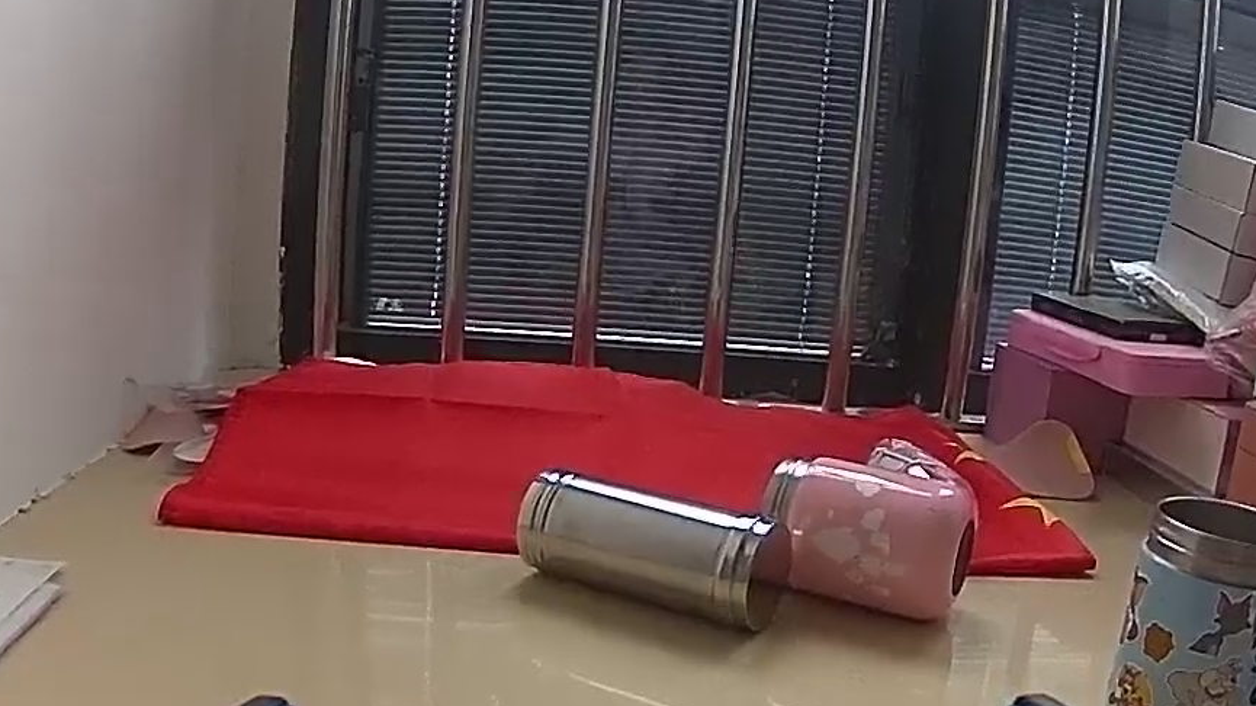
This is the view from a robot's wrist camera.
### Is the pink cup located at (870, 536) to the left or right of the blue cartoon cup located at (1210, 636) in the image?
left

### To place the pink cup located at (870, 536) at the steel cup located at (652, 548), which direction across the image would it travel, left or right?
left

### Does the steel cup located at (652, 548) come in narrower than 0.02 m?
Nope.

